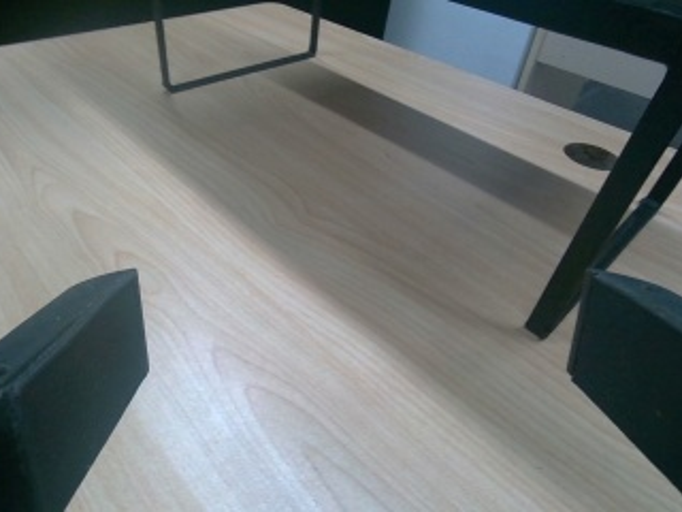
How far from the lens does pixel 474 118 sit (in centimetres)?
66.5

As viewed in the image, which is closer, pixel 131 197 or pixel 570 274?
pixel 570 274

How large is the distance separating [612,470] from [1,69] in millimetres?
882

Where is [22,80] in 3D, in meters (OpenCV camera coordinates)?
(-0.463, -0.256, 0.645)

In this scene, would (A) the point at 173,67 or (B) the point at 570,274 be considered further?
(A) the point at 173,67

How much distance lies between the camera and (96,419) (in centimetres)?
7.5

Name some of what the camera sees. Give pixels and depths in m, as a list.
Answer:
- shelf leg [608, 205]: 0.290 m

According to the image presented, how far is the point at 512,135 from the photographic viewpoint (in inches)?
24.86

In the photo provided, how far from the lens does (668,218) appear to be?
510 mm

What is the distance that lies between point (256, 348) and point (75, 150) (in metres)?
0.356

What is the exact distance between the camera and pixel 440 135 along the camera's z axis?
61.5cm

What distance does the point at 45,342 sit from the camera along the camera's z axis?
65 millimetres

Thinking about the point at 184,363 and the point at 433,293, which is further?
the point at 433,293

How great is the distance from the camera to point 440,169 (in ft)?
1.798

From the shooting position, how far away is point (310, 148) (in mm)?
561

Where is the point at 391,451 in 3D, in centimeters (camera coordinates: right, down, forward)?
(3.0, 11.9, 28.4)

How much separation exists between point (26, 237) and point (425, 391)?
362 millimetres
